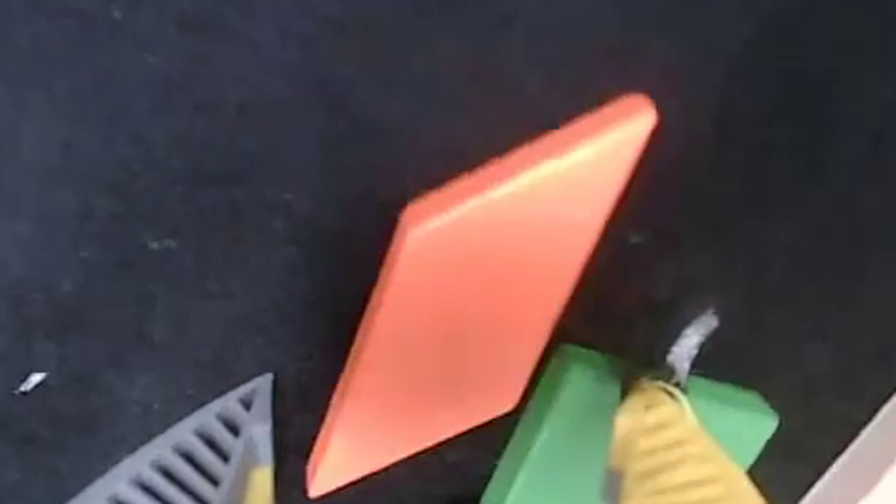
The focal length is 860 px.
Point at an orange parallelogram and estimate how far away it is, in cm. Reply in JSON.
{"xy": [487, 252], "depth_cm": 11.6}
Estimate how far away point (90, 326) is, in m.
0.128
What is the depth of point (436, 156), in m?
0.117
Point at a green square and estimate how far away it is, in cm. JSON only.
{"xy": [543, 501], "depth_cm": 13.4}
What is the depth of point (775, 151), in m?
0.118
